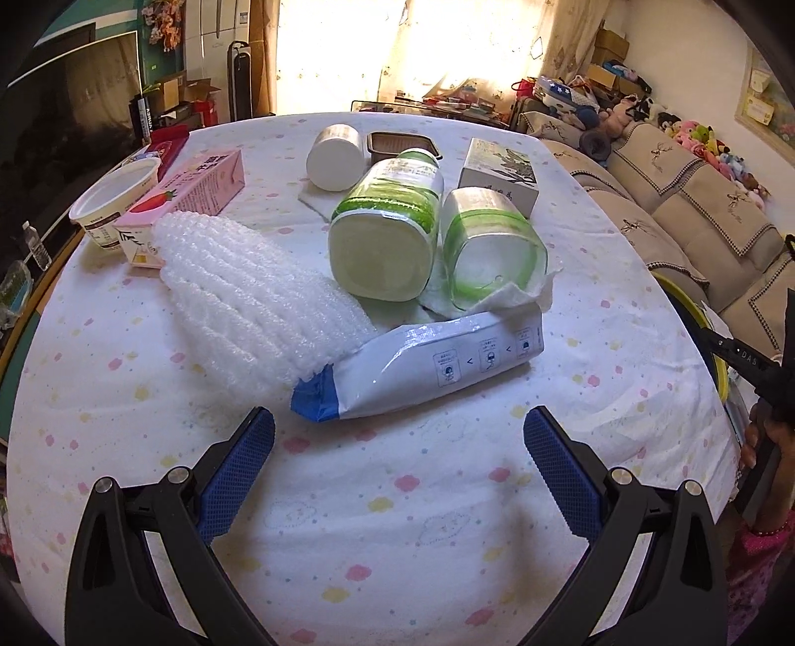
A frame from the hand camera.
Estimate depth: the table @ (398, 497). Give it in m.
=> 0.11
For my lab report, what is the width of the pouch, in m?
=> 0.03
